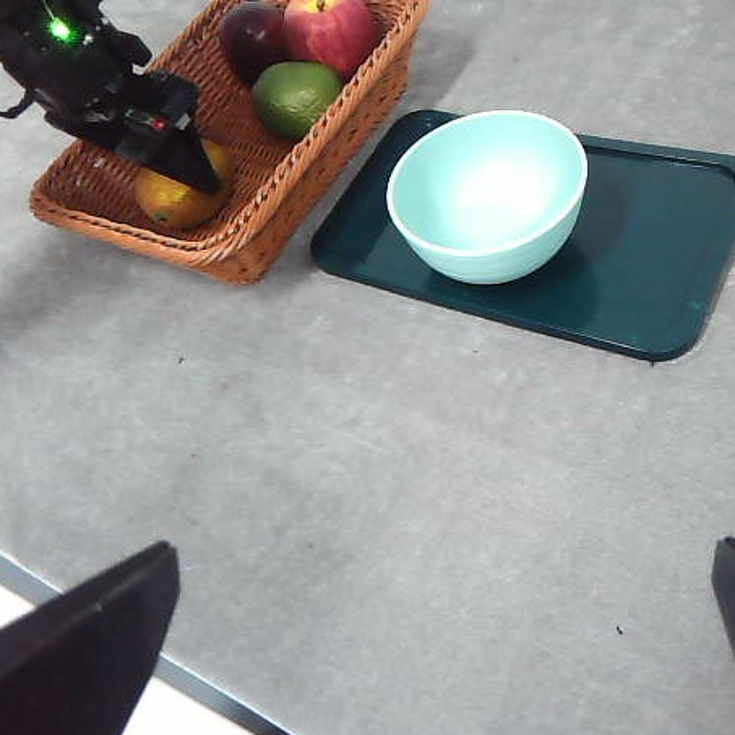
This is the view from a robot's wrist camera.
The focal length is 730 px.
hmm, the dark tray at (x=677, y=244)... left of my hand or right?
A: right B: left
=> A: right
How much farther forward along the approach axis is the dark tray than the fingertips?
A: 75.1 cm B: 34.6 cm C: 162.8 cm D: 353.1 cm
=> B: 34.6 cm
